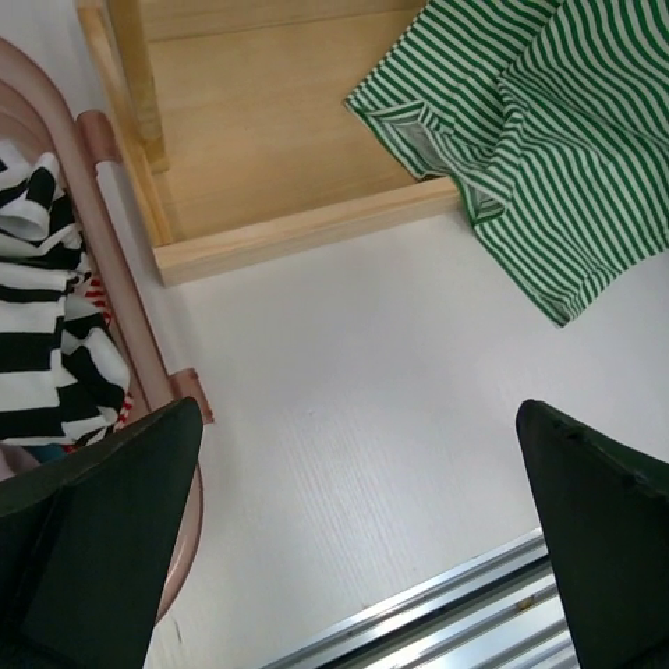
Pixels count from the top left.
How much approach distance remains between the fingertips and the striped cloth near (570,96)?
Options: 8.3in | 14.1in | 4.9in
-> 14.1in
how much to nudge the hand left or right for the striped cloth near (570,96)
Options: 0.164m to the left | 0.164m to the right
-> 0.164m to the right
